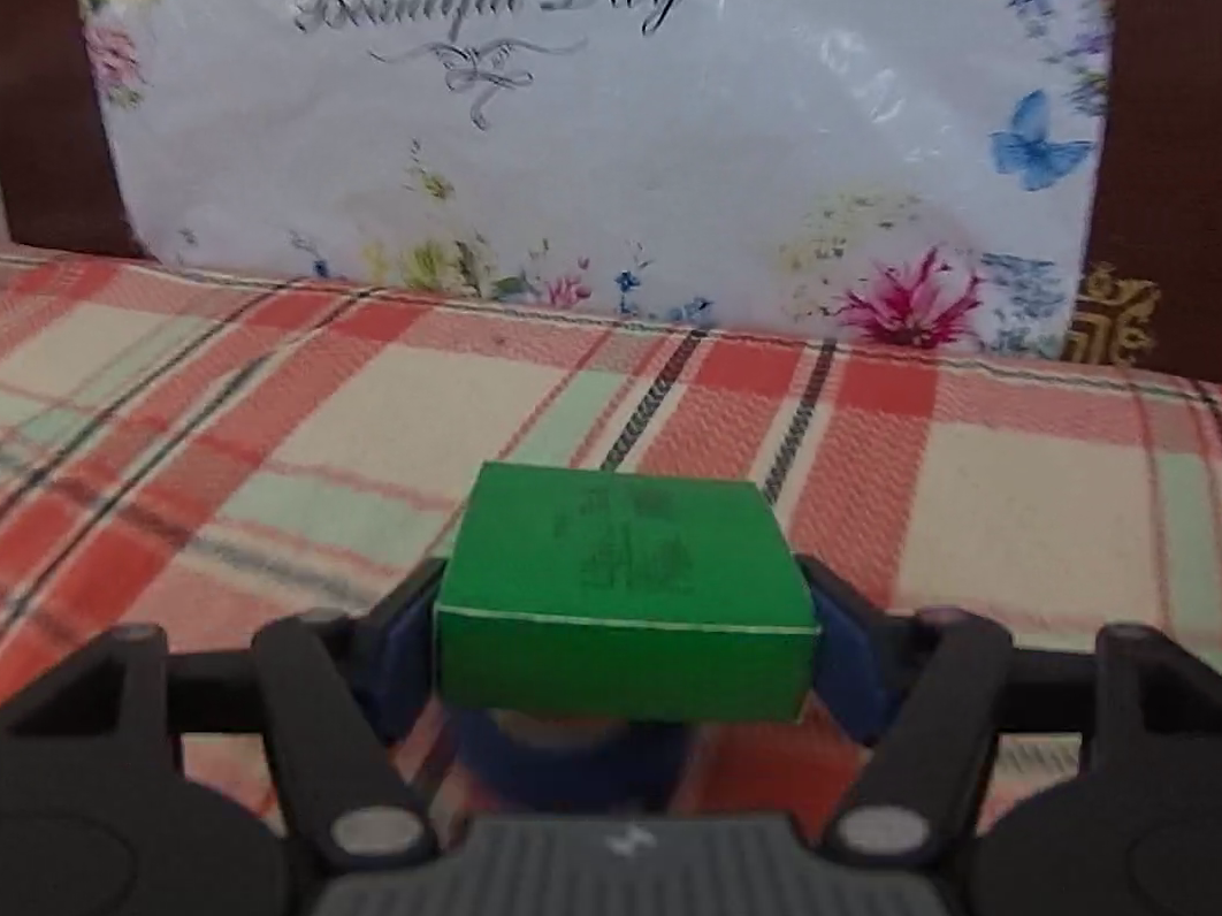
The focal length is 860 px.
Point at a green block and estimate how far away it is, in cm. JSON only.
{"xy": [593, 594], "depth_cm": 11.9}
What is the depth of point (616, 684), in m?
0.115
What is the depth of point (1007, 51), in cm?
25.4
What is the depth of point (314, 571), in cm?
21.8
